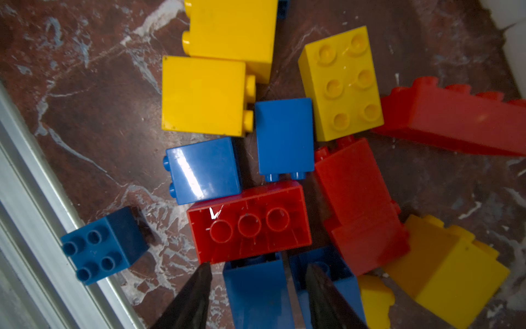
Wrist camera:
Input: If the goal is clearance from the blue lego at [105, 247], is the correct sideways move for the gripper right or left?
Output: Right.
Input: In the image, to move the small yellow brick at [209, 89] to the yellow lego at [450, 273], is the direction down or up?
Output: Down.
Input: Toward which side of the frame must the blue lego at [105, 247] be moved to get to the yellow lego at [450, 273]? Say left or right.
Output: Right.
